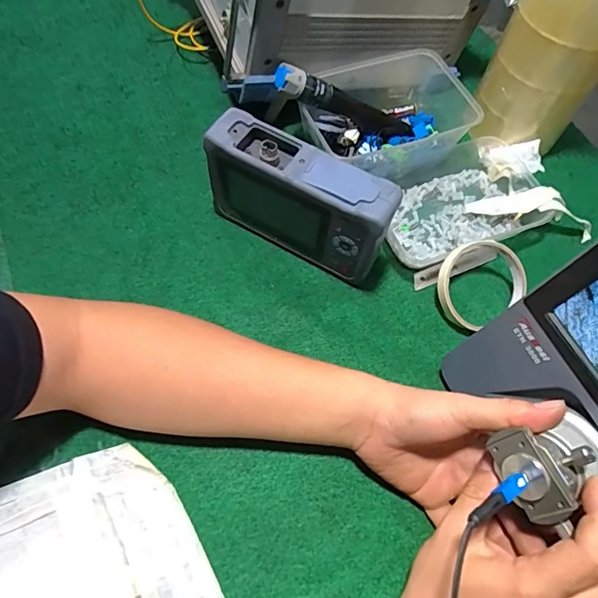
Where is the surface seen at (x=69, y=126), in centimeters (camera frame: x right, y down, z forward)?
(-25.6, -19.2, 50.2)

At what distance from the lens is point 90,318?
32.3 cm

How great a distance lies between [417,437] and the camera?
0.315 metres

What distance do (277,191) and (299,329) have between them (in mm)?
125

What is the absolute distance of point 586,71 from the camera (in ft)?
1.427

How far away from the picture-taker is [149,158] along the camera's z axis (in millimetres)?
493

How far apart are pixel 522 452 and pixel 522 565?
0.062 m

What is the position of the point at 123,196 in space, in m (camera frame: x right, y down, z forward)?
(-0.182, -0.107, 0.468)

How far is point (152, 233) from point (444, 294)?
0.292 meters

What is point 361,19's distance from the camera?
1.453 feet

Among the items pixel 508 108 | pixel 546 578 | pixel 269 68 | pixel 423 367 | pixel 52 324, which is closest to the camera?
pixel 546 578

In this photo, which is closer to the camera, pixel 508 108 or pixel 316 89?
pixel 316 89

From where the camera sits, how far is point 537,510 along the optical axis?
277mm

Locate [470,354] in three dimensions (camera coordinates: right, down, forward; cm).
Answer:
(13.6, 4.4, 35.6)

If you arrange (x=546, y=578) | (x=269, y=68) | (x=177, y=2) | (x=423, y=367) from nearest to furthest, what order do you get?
(x=546, y=578) → (x=423, y=367) → (x=269, y=68) → (x=177, y=2)

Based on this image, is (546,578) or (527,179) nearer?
(546,578)

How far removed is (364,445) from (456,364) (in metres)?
0.102

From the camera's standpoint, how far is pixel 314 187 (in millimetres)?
362

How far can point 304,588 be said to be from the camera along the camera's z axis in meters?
0.329

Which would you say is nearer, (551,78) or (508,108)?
(551,78)

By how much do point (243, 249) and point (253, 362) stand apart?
15.3cm

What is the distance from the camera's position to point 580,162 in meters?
0.526

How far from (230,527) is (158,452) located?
0.267 ft
